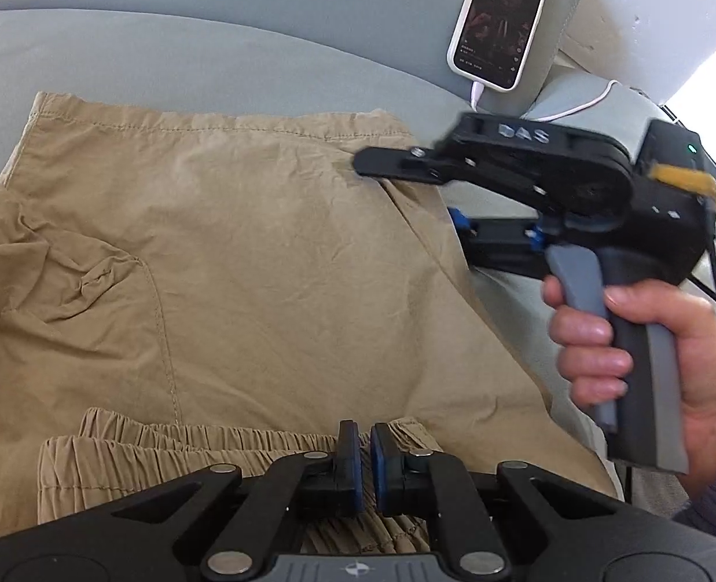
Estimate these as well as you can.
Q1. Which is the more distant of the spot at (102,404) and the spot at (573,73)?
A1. The spot at (573,73).

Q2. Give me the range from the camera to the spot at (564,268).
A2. 17.5 cm.

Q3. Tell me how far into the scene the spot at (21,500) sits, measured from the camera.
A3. 8.4 cm.

